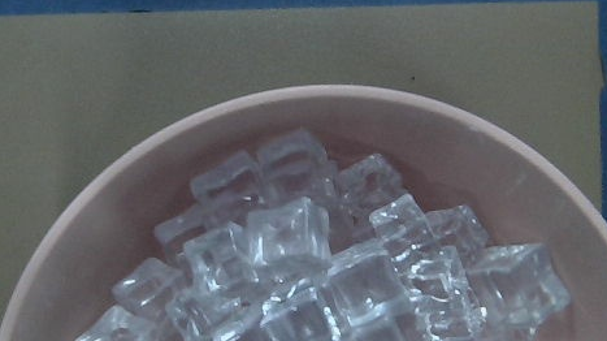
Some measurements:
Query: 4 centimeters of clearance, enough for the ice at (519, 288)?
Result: Yes.
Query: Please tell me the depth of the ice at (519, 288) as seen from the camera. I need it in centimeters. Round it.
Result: Close to 21 centimeters.
